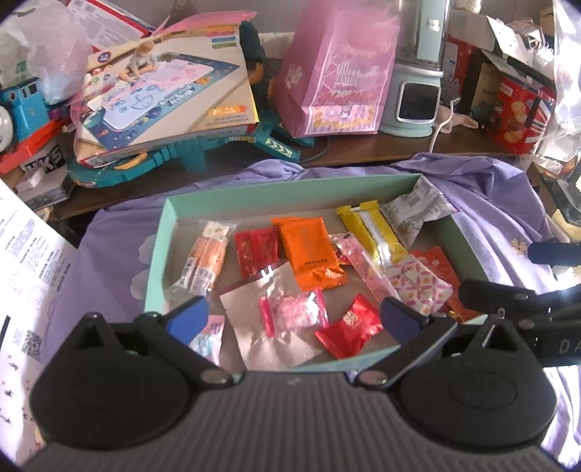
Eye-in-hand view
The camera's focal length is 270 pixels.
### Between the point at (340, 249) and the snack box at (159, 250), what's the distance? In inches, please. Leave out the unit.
8.6

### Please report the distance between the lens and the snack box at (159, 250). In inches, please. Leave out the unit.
11.5

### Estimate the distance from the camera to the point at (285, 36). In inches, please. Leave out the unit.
24.8

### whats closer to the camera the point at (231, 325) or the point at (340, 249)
point at (231, 325)

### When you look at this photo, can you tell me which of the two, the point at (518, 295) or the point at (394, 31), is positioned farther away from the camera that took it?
point at (394, 31)

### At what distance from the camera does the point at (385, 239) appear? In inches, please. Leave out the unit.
13.1

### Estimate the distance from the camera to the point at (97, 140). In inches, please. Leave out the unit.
13.1

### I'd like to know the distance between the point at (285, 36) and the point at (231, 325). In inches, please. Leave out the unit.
29.8

